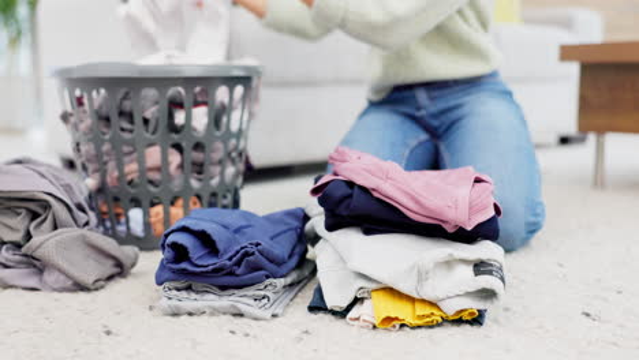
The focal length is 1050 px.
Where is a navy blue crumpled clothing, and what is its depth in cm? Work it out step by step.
Pixel: (388, 216)
Opposite edges: (318, 201), (496, 239)
Apparent span = √((496 − 318)² + (239 − 201)²) = 182 px
Physical span ≈ 31.6 cm
Distance from the camera = focal length × physical span / apparent span = 1050 × 31.6 / 182 = 182.3 cm
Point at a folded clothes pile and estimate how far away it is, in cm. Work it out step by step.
Pixel: (404, 244)
Opposite edges: (307, 214), (503, 272)
Apparent span = √((503 − 307)² + (272 − 214)²) = 204 px
Physical span ≈ 34.8 cm
Distance from the camera = focal length × physical span / apparent span = 1050 × 34.8 / 204 = 179.1 cm
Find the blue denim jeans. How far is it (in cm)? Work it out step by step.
Pixel: (460, 142)
Opposite edges: (382, 98), (540, 187)
Apparent span = √((540 − 382)² + (187 − 98)²) = 181 px
Physical span ≈ 40.8 cm
Distance from the camera = focal length × physical span / apparent span = 1050 × 40.8 / 181 = 236.7 cm
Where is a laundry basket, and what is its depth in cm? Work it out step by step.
Pixel: (159, 139)
Opposite edges: (77, 164), (251, 112)
Apparent span = √((251 − 77)² + (164 − 112)²) = 182 px
Physical span ≈ 38.8 cm
Distance from the camera = focal length × physical span / apparent span = 1050 × 38.8 / 182 = 223.8 cm
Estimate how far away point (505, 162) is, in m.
2.252
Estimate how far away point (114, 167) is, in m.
2.249
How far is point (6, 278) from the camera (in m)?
1.961
